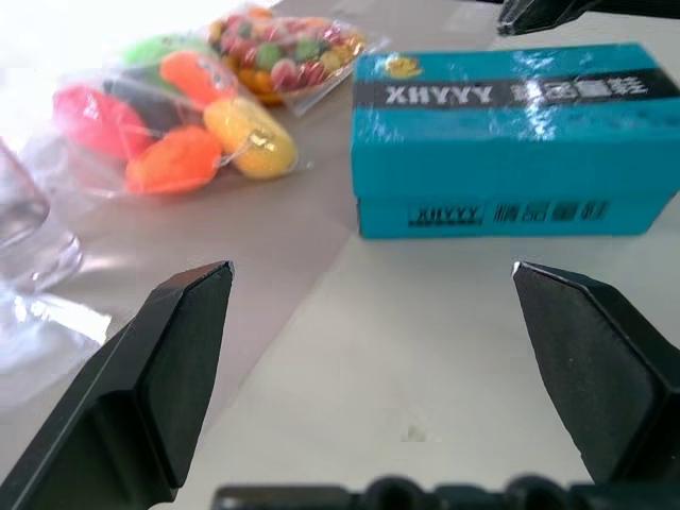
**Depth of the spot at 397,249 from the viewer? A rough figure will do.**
It's about 12 inches away.

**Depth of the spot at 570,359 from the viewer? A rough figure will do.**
It's about 3 inches away.

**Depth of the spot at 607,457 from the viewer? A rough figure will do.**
It's about 3 inches away.

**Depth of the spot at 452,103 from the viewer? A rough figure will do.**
It's about 11 inches away.

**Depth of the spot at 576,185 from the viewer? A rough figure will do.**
It's about 10 inches away.

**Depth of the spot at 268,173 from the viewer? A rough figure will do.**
It's about 15 inches away.

